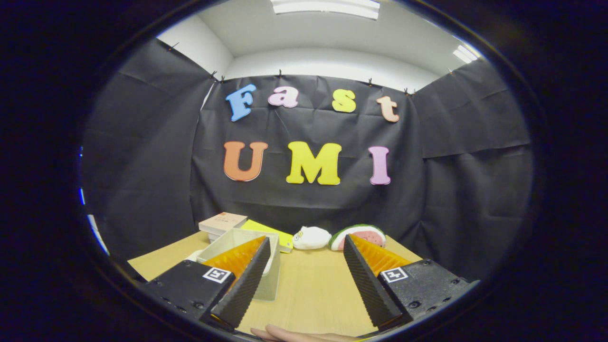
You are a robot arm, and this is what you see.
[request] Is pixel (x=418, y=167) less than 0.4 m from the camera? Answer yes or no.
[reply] no
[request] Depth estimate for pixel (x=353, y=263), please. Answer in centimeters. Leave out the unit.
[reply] 10.4
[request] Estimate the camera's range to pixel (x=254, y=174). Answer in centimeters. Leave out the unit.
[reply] 86.5
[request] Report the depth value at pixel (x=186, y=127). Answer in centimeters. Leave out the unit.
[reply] 75.3
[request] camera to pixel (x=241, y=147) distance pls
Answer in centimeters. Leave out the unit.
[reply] 86.5
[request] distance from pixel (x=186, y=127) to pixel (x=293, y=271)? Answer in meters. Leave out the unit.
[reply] 1.149
